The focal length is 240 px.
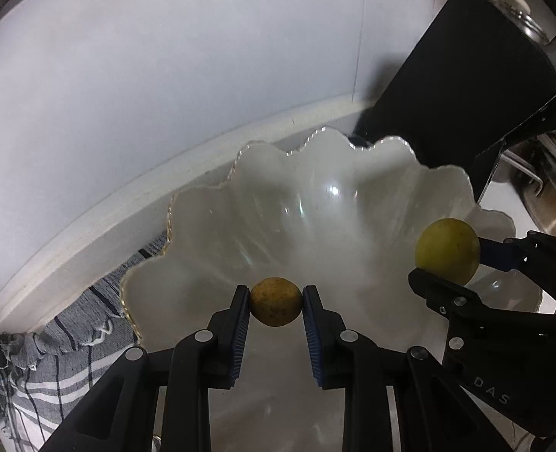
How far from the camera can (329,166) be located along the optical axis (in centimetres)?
18.2

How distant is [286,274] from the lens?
0.574 feet

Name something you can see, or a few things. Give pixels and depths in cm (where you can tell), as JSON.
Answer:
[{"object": "scalloped white bowl", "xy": [317, 186], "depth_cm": 18.5}, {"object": "small brownish-yellow fruit", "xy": [276, 302], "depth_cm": 10.7}, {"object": "striped grey cloth", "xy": [68, 355]}, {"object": "pale tiled wall", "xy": [164, 87], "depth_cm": 13.4}]

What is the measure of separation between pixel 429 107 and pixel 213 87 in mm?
187

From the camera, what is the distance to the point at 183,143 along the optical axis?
180 millimetres

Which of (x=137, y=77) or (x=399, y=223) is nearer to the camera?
(x=137, y=77)

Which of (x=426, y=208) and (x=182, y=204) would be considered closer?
(x=182, y=204)

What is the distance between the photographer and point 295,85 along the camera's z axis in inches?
7.93

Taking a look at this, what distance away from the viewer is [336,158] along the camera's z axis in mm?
181

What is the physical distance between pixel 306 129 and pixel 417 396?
238 mm

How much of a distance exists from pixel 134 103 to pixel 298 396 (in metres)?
0.231

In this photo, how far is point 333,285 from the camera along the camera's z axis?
0.170m

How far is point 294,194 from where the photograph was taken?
182mm

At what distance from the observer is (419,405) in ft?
0.131

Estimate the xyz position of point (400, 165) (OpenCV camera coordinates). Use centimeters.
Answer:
(10.3, -5.2, 17.6)

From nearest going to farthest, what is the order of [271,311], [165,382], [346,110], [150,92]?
[165,382], [271,311], [150,92], [346,110]

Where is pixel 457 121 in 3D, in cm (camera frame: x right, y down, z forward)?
(15.2, -9.0, 14.2)

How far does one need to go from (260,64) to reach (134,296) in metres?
0.194
